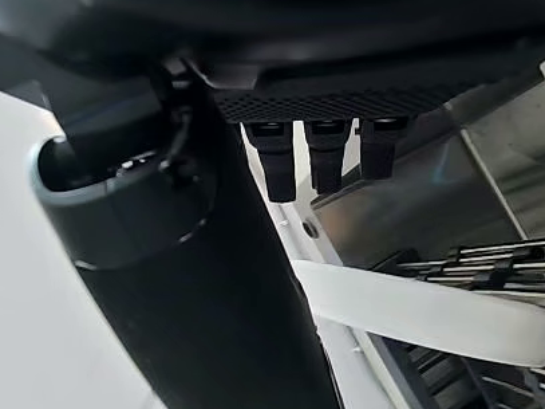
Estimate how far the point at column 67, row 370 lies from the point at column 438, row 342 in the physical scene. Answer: about 487 mm
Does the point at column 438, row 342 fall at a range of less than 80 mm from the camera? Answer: no
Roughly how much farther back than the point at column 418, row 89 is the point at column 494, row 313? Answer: about 111 mm
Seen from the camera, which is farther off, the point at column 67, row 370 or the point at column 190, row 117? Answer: the point at column 67, row 370
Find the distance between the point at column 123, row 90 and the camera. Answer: about 57 mm
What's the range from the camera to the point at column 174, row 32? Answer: about 50 mm
